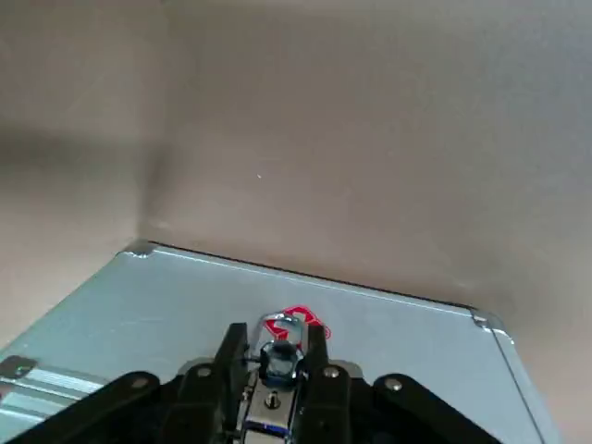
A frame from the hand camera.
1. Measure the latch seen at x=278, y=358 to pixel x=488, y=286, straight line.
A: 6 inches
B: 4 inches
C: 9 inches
A
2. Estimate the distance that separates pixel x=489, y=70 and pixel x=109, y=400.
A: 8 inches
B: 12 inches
A
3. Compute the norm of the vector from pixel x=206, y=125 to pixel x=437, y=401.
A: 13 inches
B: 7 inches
B
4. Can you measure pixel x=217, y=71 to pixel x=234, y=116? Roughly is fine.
1 inch
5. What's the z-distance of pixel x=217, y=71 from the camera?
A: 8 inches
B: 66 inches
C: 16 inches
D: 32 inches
A
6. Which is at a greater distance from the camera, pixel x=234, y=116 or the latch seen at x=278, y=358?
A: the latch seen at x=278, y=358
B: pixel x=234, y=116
B
